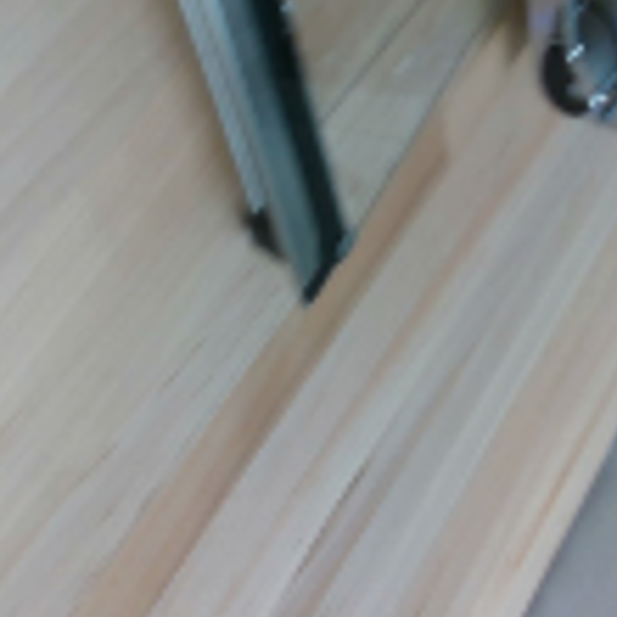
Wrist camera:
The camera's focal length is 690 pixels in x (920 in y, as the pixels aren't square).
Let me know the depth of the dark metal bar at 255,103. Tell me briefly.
I'd estimate 23.4 centimetres.
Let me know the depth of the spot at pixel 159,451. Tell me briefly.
I'd estimate 29.3 centimetres.
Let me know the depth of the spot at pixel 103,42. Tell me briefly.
I'd estimate 23.1 centimetres.
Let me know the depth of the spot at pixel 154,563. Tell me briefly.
I'd estimate 30.7 centimetres.
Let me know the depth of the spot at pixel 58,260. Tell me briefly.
I'd estimate 24.1 centimetres.
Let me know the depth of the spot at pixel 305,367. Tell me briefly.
I'd estimate 34.3 centimetres.
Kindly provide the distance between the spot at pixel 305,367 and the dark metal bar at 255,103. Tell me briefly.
Straight line: 13.3 centimetres.
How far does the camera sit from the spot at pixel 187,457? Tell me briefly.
The camera is 30.5 centimetres from the spot at pixel 187,457.
